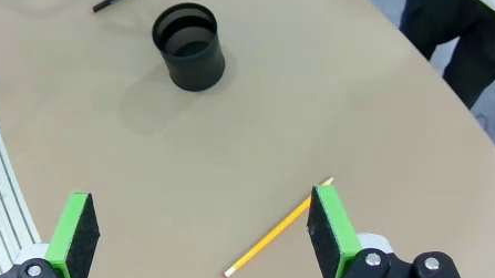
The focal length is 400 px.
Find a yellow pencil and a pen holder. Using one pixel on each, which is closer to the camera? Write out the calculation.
Yellow pencil: at (288, 222), depth ≈ 46.3 cm
Pen holder: at (185, 31), depth ≈ 55.2 cm
Comparison: 46.3 < 55.2
Closer to the camera: yellow pencil
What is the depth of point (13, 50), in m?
0.65
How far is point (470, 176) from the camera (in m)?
0.45
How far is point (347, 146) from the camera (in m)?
0.50
